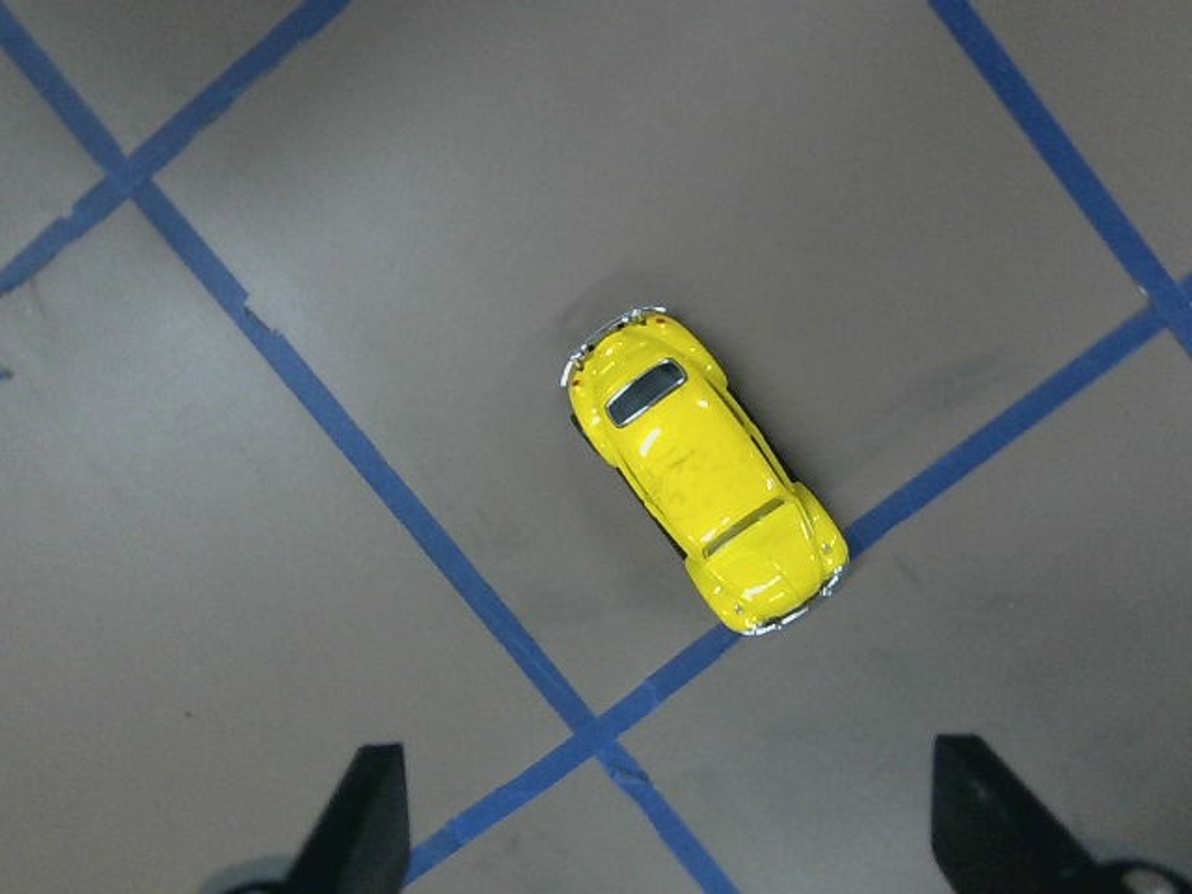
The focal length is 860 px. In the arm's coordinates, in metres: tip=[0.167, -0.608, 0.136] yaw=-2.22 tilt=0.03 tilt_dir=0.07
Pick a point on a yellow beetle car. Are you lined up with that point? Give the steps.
Yellow beetle car: pixel (764, 550)
Where the gripper would land: (645, 587)
Error right in the picture ~ 0.036 m
Error up in the picture ~ 0.019 m
Picture right, in the arm's axes = (cos(yaw), sin(yaw)) = (cos(-2.22), sin(-2.22)) = (-0.605, -0.797)
Picture up, in the arm's axes = (-sin(yaw), cos(yaw)) = (0.797, -0.605)
Move = error right * picture right + error up * picture up = 0.036 * (-0.605, -0.797) + 0.019 * (0.797, -0.605) = (-0.007, -0.040) m
New position = tip + move = (0.167, -0.608) + (-0.007, -0.040) = (0.160, -0.648) m
Length of the move = sqrt((-0.007)**2 + (-0.040)**2) = 0.041 m
Lined up (within 0.02 m)? 0.041 >= 0.02, so no
